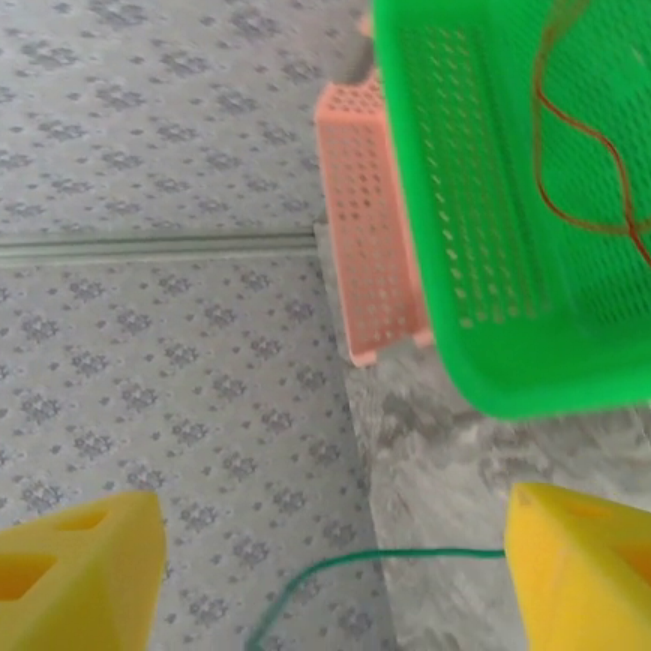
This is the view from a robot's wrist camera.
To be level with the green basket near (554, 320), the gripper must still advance 11.4 inches.
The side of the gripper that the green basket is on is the right.
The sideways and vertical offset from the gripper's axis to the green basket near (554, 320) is 6.2 inches to the right and 4.7 inches down.
